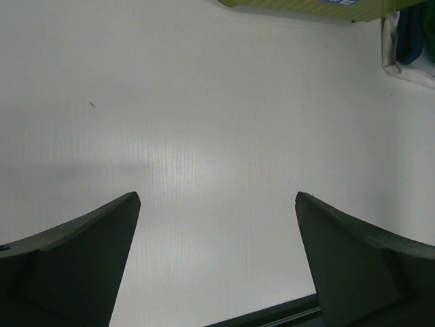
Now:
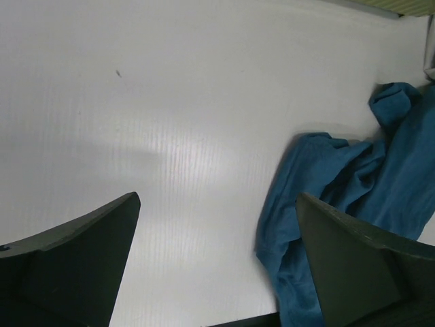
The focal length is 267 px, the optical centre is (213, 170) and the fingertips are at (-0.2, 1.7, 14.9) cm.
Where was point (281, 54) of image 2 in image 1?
[243, 68]
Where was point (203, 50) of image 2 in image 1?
[171, 73]
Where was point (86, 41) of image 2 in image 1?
[58, 79]
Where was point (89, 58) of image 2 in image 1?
[63, 93]
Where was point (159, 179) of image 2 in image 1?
[149, 189]
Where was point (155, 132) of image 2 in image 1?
[138, 147]
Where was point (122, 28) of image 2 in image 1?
[91, 64]
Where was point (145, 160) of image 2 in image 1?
[132, 173]
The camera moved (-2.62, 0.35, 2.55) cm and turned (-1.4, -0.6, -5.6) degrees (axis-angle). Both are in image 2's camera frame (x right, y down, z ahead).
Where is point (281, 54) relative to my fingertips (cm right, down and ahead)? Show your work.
Match in image 1: (243, 68)
Lens distortion: small
Corrected for the turn = (243, 68) rotated by (1.4, 0.6, 5.6) degrees = (256, 64)
Shift in x = 256 − 281 = -25 px
Pixels from centre = 256 − 213 = 43 px
Depth = (focal length × move right − pixels from centre × move ahead) ÷ shift = (267 × (-2.62) − 43 × 2.55) ÷ (-25) = (-699.54 − 109.65) ÷ (-25) = -809.19 ÷ (-25) = 32.4 cm
Right of the camera ≈ 8.4 cm
Down from the camera ≈ -14.4 cm
From the fingertips = (right, down, depth) − fingertips = (8.4, -14.4, 32.4) − (-0.2, 1.7, 14.9) = (8.6, -16.1, 17.5) cm
Between the fingers? no
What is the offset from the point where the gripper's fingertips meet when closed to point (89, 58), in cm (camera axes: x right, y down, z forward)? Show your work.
Match in image 1: (63, 93)
Lens distortion: small
Corrected for the turn = (63, 93) rotated by (1.4, 0.6, 5.6) degrees = (74, 72)
Shift in x = 74 − 89 = -15 px
Pixels from centre = 74 − 213 = -139 px
Depth = (focal length × move right − pixels from centre × move ahead) ÷ shift = (267 × (-2.62) − (-139) × 2.55) ÷ (-15) = (-699.54 − (-354.45)) ÷ (-15) = -345.09 ÷ (-15) = 23.0 cm
Right of the camera = (x − centre x) × depth ÷ focal length = (89 − 213) × 23.0 ÷ 267 = -10.7 cm
Down from the camera = (y − centre y) × depth ÷ focal length = (58 − 170) × 23.0 ÷ 267 = -9.6 cm
From the fingertips = (right, down, depth) − fingertips = (-10.7, -9.6, 23.0) − (-0.2, 1.7, 14.9) = (-10.5, -11.3, 8.1) cm
Between the fingers? no
